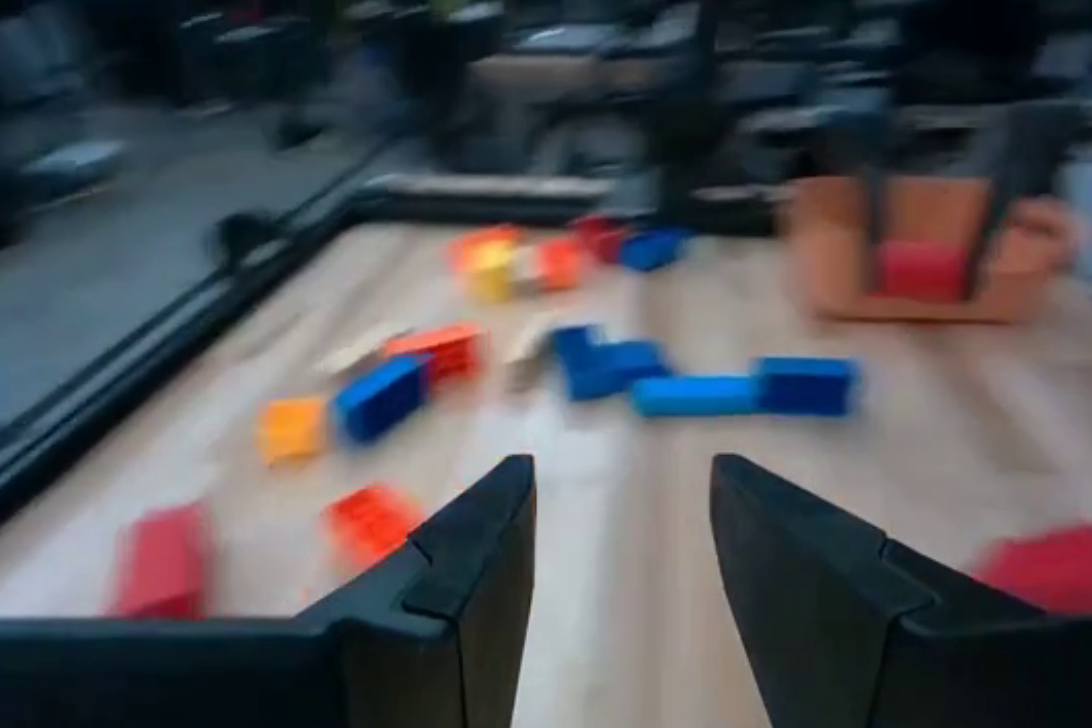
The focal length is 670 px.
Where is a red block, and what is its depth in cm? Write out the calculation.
Position in the image: (167, 539)
Endpoints: (122, 558), (208, 562)
Span in the image = √((208 - 122)² + (562 - 558)²) = 86 px
Real span ≈ 3.7 cm
Distance = focal length × real span / span in the image = 670 × 3.7 / 86 = 28.8 cm
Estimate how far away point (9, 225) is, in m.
3.107
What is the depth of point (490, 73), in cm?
202.9
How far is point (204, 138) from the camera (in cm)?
475.7
